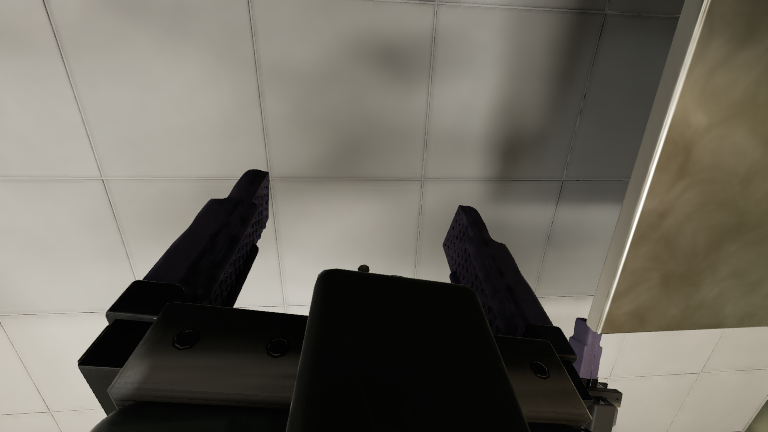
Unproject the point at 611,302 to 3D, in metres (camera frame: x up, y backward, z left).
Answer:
(-0.097, -0.339, -0.254)

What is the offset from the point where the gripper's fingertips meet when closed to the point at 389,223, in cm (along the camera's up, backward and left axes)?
(-1.8, -49.1, -2.2)

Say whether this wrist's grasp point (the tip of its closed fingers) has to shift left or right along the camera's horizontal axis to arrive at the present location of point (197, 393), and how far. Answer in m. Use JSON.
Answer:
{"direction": "left", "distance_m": 0.022}

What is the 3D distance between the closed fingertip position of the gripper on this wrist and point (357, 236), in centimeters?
50.1

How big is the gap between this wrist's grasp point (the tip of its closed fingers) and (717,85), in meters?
0.339

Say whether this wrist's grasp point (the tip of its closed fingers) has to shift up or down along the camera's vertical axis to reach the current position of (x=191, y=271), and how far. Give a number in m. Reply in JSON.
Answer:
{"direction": "down", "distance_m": 0.018}

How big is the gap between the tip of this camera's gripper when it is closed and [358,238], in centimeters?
50.3

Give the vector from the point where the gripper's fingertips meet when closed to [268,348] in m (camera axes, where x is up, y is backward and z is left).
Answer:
(-0.030, 0.095, 0.013)

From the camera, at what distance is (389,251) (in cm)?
67.5

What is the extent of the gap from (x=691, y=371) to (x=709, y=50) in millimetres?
1120

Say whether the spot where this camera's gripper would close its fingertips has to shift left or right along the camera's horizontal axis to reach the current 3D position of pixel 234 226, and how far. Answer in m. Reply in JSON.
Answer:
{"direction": "left", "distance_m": 0.042}

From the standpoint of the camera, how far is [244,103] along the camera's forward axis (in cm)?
53.7

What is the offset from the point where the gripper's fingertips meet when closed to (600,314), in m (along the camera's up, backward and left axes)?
(-0.116, -0.191, -0.260)

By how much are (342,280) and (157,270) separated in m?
0.063

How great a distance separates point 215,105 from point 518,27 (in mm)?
549

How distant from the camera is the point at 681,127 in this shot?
10.84 inches

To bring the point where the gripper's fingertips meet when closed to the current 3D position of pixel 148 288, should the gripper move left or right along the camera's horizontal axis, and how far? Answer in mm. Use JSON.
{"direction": "left", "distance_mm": 49}

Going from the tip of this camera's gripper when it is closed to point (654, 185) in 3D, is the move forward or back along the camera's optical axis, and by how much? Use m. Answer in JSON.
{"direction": "forward", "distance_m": 0.135}

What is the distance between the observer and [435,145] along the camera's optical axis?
1.951 feet

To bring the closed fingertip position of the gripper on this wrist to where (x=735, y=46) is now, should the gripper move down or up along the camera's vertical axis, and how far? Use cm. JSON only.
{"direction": "up", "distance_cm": 14.0}
